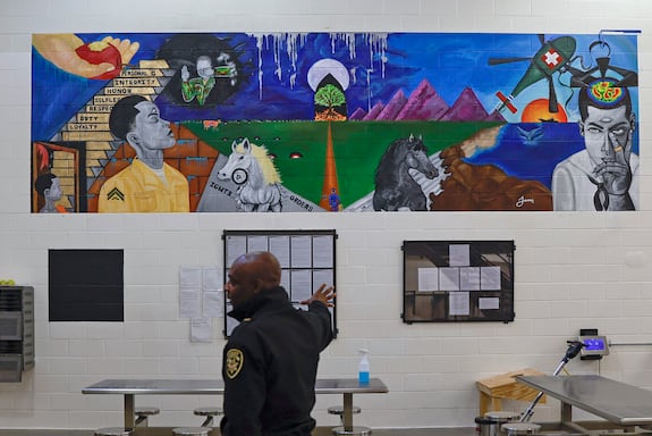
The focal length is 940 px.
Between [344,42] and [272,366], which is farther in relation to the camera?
[344,42]

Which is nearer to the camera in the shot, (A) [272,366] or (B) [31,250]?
(A) [272,366]

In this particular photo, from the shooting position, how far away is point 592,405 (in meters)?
5.27

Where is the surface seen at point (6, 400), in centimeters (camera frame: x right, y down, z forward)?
(-271, 154, 794)

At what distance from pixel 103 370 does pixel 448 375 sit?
2.93 meters

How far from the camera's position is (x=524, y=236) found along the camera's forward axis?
26.6ft

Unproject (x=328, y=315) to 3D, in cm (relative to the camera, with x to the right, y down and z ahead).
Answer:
(1, 47, 452)

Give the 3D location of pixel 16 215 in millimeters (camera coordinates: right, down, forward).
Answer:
(-2650, -24, 8022)

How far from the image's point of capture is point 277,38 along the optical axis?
8088 mm

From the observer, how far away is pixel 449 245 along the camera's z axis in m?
8.06

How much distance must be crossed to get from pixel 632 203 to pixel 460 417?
2.38 m

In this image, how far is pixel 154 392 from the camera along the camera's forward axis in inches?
244

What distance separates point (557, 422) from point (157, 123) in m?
4.08

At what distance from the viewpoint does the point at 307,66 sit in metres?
8.08

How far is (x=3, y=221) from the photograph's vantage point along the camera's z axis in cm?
802

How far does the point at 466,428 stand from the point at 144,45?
428cm

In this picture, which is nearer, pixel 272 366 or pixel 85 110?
pixel 272 366

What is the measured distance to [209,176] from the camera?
8.01 m

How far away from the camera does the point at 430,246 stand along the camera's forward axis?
26.4ft

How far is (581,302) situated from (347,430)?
2.78 metres

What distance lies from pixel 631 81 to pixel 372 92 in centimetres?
229
